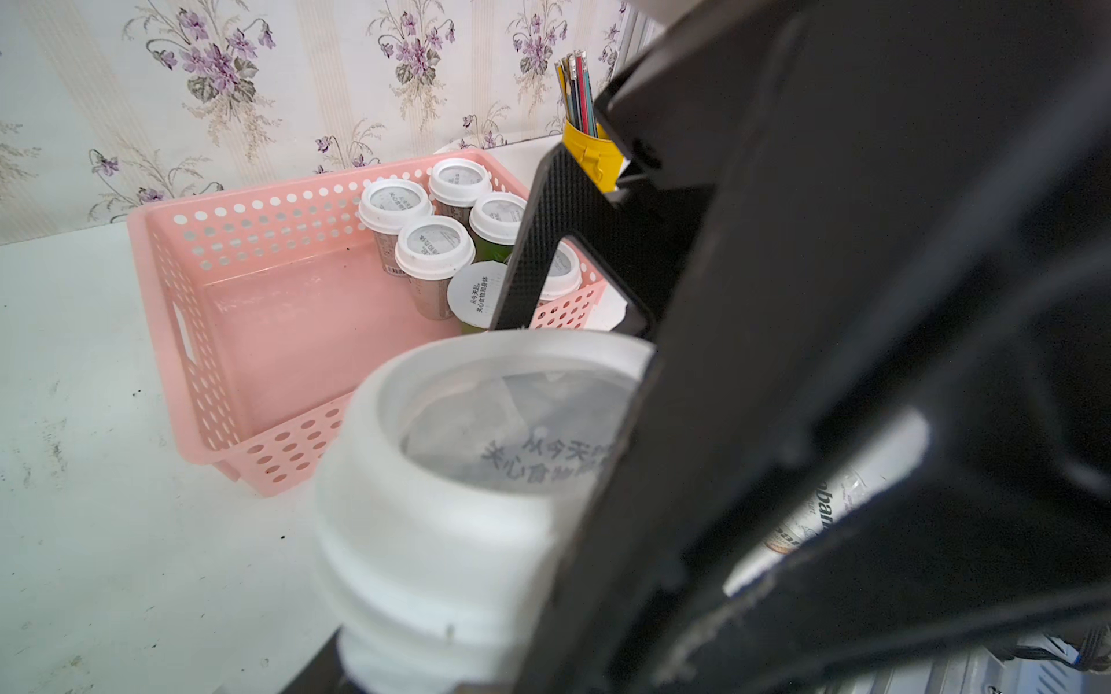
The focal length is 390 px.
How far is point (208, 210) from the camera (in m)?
0.35
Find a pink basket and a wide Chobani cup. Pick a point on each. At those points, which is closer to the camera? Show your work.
Pink basket: at (275, 307), depth ≈ 38.3 cm
Wide Chobani cup: at (460, 184), depth ≈ 44.1 cm
Comparison: 38.3 < 44.1
Closer to the camera: pink basket
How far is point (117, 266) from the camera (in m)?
0.38
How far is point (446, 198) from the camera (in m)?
0.42
